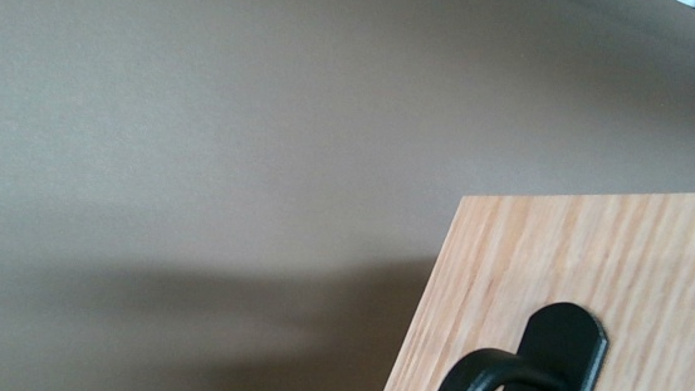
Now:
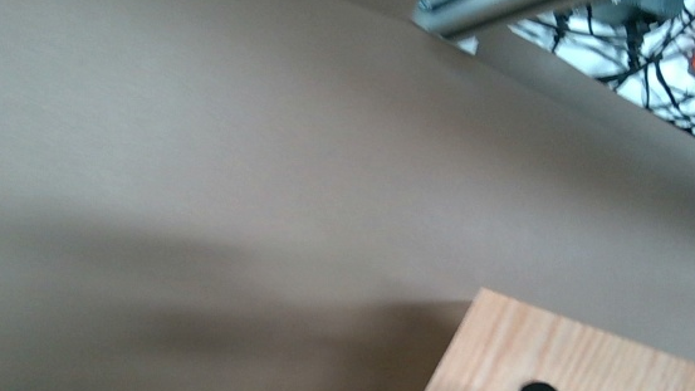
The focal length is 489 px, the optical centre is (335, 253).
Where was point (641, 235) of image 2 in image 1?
[683, 156]
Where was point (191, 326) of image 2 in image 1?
[99, 320]
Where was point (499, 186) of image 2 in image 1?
[491, 106]
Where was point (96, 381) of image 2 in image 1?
out of view
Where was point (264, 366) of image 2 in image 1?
[209, 363]
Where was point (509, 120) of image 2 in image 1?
[492, 20]
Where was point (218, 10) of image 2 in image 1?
out of view
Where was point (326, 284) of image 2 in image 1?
[277, 250]
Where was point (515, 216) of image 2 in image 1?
[518, 144]
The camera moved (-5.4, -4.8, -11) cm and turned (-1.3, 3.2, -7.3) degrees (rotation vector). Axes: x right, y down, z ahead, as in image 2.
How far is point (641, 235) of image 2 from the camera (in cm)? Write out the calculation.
Match in image 1: (683, 156)
Lens distortion: small
Corrected for the turn = (683, 156) rotated by (1.3, -3.2, 7.3) degrees = (654, 190)
Parallax in y = 190 - 235 = -45 px
Pixels from centre = 190 - 253 = -63 px
Depth = (focal length · move down - pixels from centre · move ahead) / parallax = (489 · (-4.8) - (-63) · (-11)) / (-45) = (-2347.2 - 693) / (-45) = -3040.2 / (-45) = 67.6 cm
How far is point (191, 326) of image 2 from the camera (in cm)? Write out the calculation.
Match in image 1: (99, 320)
Lens distortion: small
Corrected for the turn = (99, 320) rotated by (1.3, -3.2, 7.3) degrees = (59, 277)
Parallax in x = 59 - 191 = -132 px
Pixels from centre = 59 - 335 = -276 px
Depth = (focal length · move right - pixels from centre · move ahead) / parallax = (489 · (-5.4) - (-276) · (-11)) / (-132) = (-2640.6 - 3036) / (-132) = -5676.6 / (-132) = 43.0 cm
